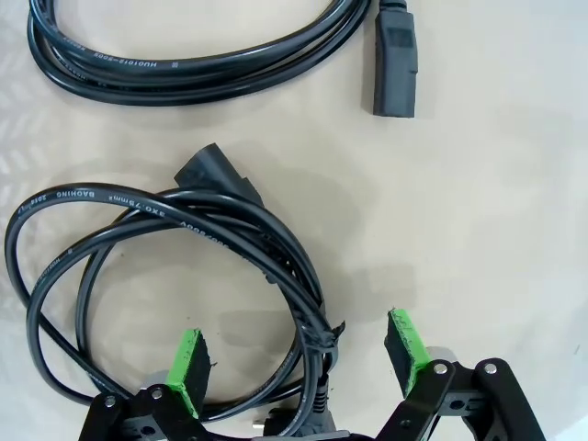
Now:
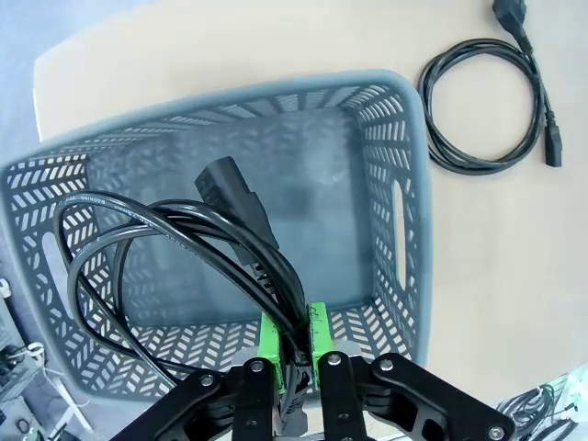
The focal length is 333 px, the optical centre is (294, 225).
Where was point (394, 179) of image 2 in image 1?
out of view
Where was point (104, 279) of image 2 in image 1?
out of view
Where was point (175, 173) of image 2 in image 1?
out of view
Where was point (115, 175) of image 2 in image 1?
out of view
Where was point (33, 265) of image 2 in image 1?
out of view
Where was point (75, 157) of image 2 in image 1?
out of view
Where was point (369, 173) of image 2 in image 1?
out of view
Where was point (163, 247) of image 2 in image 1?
out of view
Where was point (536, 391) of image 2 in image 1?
out of view
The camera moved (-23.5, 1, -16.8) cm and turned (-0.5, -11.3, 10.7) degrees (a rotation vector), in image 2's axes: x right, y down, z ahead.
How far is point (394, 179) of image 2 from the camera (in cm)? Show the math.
Match in image 1: out of view, so can't triangulate
Estimated depth ≈ 22.4 cm
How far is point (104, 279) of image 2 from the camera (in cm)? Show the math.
Match in image 1: out of view, so can't triangulate
Estimated depth ≈ 31.2 cm
